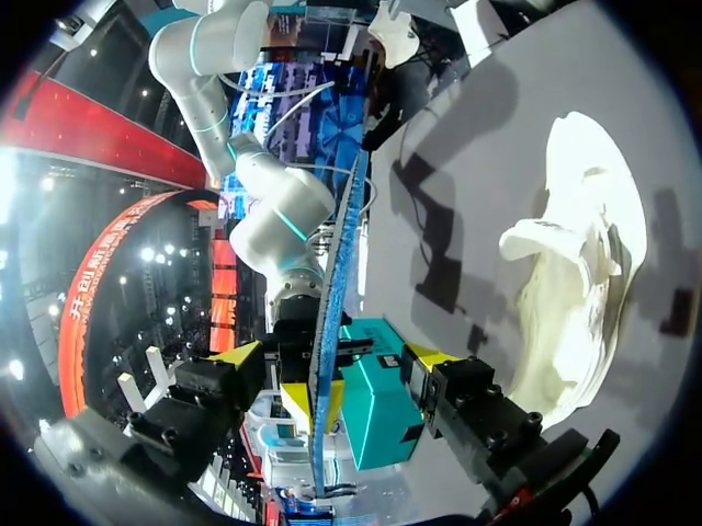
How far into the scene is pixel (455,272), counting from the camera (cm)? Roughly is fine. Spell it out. thirty-nine centimetres
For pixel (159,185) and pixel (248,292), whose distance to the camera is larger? pixel (248,292)
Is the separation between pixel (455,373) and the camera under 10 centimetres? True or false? true
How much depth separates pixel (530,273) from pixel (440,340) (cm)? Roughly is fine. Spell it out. twenty centimetres
